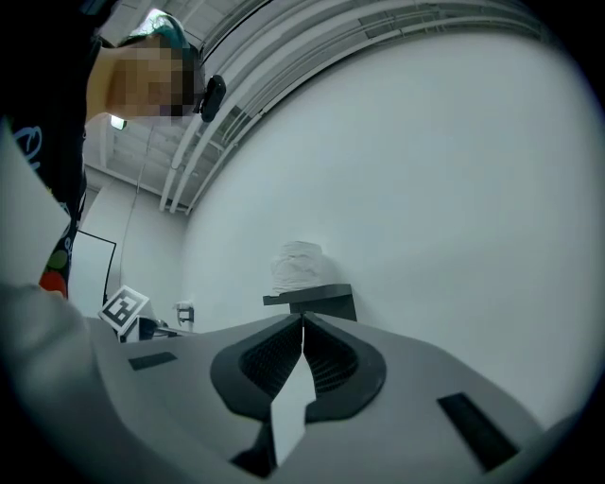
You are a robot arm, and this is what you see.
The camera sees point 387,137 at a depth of 31.3 centimetres.
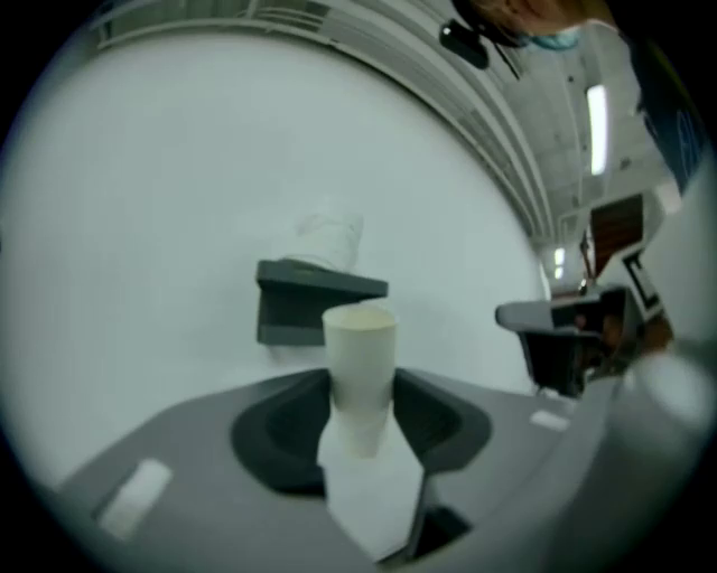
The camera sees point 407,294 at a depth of 37.2 centimetres.
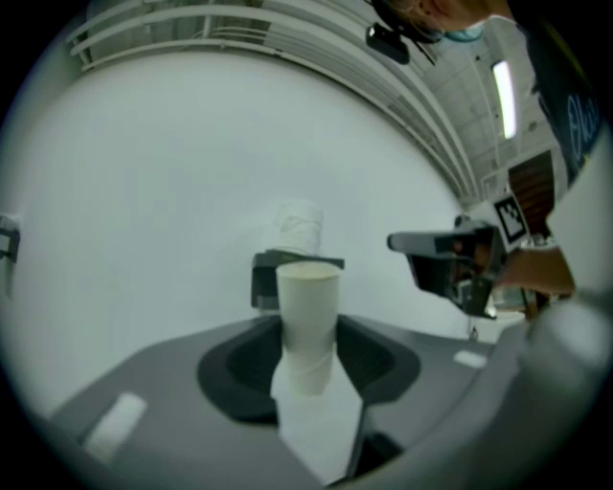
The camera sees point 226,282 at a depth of 25.9 centimetres.
